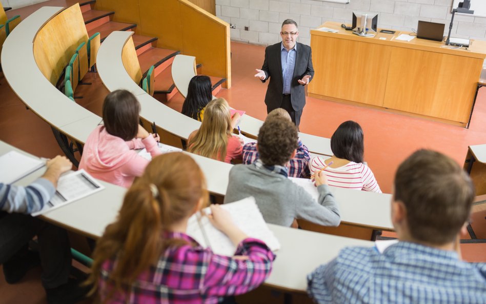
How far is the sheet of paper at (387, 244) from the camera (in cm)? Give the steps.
Edge pixels: (379, 252), (397, 240)
Real size ≈ 8.5 cm
Apparent size = √((397 - 379)² + (252 - 240)²) = 22 px
Focal length ≈ 410 px
Distance = focal length · real size / apparent size = 410 · 8.5 / 22 = 158.4 cm
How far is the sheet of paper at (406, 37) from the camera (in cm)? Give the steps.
Edge pixels: (395, 38), (415, 36)
Real size ≈ 28.6 cm
Apparent size = √((415 - 395)² + (38 - 36)²) = 20 px
Distance = focal length · real size / apparent size = 410 · 28.6 / 20 = 586.3 cm
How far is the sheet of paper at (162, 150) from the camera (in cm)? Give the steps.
Edge pixels: (137, 151), (182, 149)
Real size ≈ 30.6 cm
Apparent size = √((182 - 137)² + (151 - 149)²) = 45 px
Distance = focal length · real size / apparent size = 410 · 30.6 / 45 = 278.8 cm
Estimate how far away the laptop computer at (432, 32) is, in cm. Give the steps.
Edge pixels: (417, 29), (444, 32)
Real size ≈ 37.4 cm
Apparent size = √((444 - 417)² + (32 - 29)²) = 27 px
Distance = focal length · real size / apparent size = 410 · 37.4 / 27 = 567.9 cm
